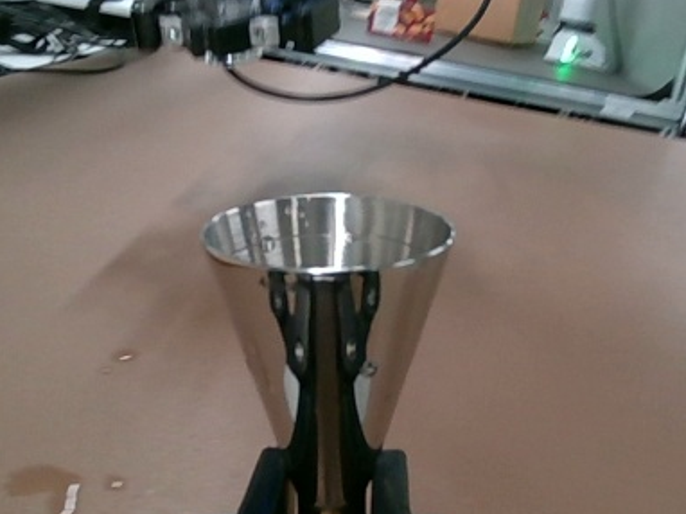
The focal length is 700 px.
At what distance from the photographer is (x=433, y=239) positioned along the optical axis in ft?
0.457

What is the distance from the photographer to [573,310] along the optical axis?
473 millimetres

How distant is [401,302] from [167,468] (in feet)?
0.627

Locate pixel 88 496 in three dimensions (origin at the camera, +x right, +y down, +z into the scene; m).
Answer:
(-0.091, 0.086, 0.257)

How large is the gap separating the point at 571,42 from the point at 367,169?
2014 millimetres

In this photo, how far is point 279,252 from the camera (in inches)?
5.64

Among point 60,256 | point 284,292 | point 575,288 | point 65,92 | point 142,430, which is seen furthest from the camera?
point 65,92

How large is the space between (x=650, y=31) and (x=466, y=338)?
7.172 feet

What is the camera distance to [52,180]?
1.812 ft

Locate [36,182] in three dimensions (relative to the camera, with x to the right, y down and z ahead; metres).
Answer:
(-0.235, -0.058, 0.543)

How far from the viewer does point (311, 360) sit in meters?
0.117

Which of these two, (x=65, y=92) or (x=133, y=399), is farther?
(x=65, y=92)

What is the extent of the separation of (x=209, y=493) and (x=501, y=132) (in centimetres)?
87.4

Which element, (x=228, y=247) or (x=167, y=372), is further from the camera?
(x=167, y=372)

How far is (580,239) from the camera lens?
2.017 ft

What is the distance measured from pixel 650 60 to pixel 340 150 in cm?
176.9

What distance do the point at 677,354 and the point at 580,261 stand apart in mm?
145

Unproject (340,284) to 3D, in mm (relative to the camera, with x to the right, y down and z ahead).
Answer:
(0, 4, 111)

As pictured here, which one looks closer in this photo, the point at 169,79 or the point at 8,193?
the point at 8,193

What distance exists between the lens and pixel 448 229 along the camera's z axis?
135 mm

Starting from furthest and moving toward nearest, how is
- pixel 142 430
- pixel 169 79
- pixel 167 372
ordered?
pixel 169 79
pixel 167 372
pixel 142 430

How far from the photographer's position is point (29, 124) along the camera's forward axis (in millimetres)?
688

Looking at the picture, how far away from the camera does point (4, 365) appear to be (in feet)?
1.057
